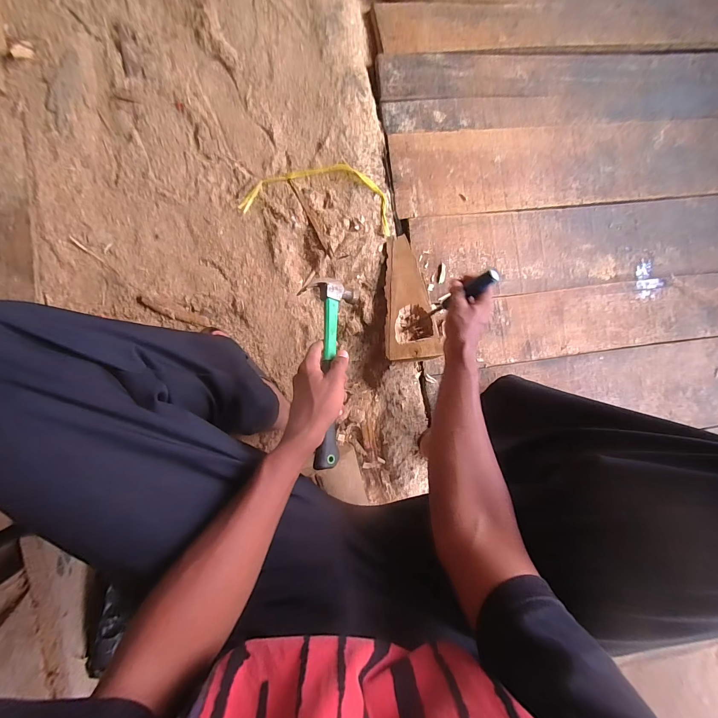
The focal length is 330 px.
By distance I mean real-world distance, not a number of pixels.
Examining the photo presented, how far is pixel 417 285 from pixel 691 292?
0.664 meters

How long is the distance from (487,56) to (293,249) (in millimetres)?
620

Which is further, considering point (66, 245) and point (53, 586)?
point (66, 245)

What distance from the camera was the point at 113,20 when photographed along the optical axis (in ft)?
2.191

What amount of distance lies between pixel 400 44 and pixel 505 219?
0.441 meters

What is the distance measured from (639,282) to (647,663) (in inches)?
33.99

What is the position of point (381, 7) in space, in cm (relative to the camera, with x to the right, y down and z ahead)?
(4.9, -76.7, 72.0)

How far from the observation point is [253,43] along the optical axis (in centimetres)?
70.0

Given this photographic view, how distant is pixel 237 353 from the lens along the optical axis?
0.607 meters

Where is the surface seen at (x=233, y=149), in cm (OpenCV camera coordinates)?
(-26.6, -44.5, 70.0)

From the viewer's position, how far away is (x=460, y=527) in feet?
1.069

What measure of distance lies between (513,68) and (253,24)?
0.577m

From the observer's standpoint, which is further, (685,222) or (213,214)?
(685,222)

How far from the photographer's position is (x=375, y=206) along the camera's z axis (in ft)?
2.323

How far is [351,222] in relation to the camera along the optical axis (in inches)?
27.77

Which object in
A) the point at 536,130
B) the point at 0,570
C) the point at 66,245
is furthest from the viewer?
the point at 536,130

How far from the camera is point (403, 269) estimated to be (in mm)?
693

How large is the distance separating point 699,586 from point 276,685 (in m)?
0.333

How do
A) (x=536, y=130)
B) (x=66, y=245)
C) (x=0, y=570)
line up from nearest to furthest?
(x=0, y=570)
(x=66, y=245)
(x=536, y=130)

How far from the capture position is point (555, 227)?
752 millimetres

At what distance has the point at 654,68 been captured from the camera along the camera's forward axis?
777 millimetres

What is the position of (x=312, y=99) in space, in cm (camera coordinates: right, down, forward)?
(-9.9, -55.3, 70.3)

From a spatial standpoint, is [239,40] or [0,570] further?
[239,40]
